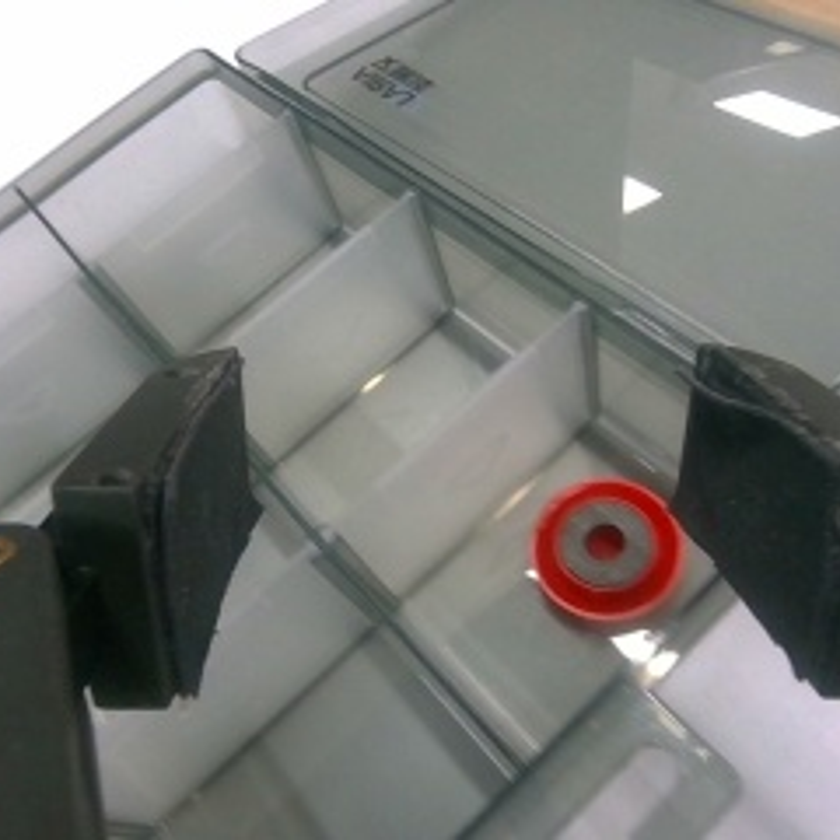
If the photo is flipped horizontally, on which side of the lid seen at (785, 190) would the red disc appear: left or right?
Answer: Right.
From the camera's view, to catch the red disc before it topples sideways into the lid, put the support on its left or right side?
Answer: Right.
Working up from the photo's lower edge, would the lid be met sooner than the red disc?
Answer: No.
